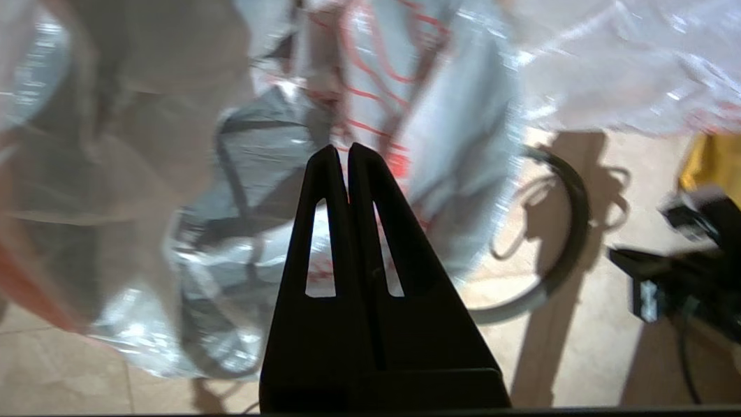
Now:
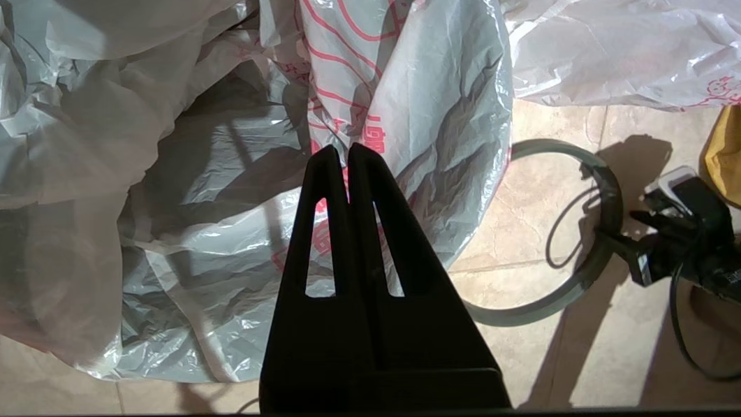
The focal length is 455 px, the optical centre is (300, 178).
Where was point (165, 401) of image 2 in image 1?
[175, 401]
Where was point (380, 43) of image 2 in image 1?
[410, 84]
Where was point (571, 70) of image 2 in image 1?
[565, 99]
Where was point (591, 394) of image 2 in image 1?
[574, 398]
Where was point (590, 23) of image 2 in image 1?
[583, 57]
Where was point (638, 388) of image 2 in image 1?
[618, 392]
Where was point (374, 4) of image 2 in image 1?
[408, 52]
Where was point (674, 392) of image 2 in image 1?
[650, 397]
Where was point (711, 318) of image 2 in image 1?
[684, 326]
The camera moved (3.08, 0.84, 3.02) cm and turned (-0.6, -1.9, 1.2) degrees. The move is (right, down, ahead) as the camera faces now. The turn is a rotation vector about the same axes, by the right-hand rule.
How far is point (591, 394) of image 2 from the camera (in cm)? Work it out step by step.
In image 1: (574, 398)
Lens distortion: small
Without the rotation = (574, 398) rotated by (0.6, 1.9, -1.2) degrees = (598, 391)
Shift in x = 598 − 591 = 7 px, too small to triangulate
Estimated depth ≈ 69.8 cm
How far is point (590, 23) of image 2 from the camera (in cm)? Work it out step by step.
In image 1: (583, 57)
Lens distortion: small
Without the rotation = (583, 57) rotated by (0.6, 1.9, -1.2) degrees = (603, 43)
Shift in y = 43 − 23 = 20 px
Pixels from centre = 43 − 178 = -135 px
Depth = (focal length × move down − pixels from centre × move ahead) ÷ shift = (455 × 0.84 − (-135) × 3.02) ÷ 20 = (382.2 − (-407.7)) ÷ 20 = 789.9 ÷ 20 = 39.5 cm
